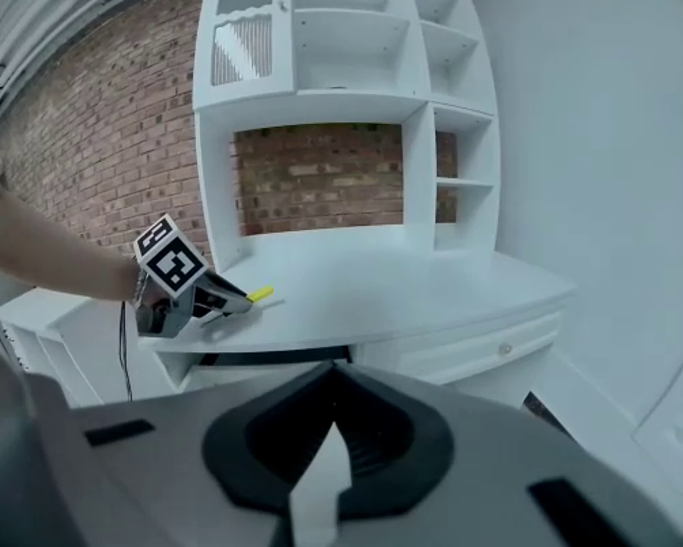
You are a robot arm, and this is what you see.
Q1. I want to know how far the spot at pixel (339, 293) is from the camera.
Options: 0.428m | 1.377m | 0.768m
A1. 0.428m

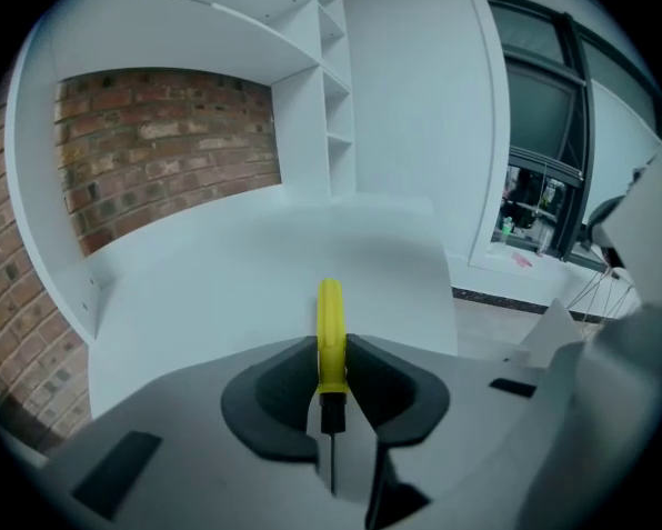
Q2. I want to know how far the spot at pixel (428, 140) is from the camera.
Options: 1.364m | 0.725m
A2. 0.725m

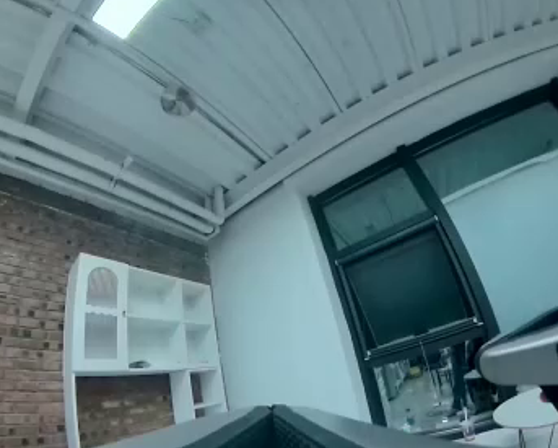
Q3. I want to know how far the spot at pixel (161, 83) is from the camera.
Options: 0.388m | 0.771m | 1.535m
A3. 1.535m

